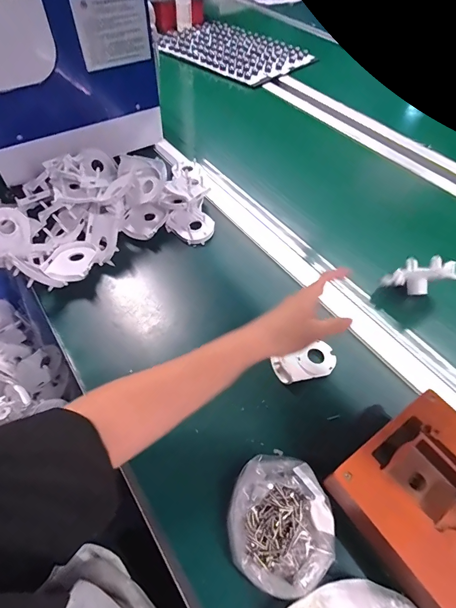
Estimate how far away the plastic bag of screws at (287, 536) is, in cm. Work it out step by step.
Endpoints: (281, 455), (281, 600)
Actual size ~ 14.4 cm
Size in the image = 600 - 455 = 145 px
Focal length ~ 350 px
Distance = focal length * actual size / size in the image = 350 * 14.4 / 145 = 34.8 cm
